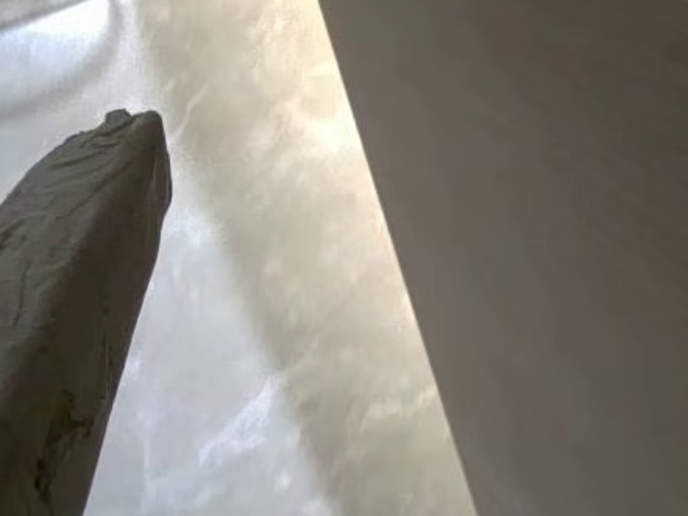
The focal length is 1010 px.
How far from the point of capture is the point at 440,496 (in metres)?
0.677

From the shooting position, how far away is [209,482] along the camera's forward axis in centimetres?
63.3

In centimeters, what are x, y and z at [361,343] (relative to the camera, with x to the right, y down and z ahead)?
(1.3, 5.1, 61.5)

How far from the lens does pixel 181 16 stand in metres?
0.518

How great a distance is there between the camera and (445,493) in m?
0.680

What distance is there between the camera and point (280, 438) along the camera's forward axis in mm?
631

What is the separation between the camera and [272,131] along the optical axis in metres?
0.551

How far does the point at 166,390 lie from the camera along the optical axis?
60.2 centimetres

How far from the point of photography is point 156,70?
0.527 meters

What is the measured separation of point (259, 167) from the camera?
557mm
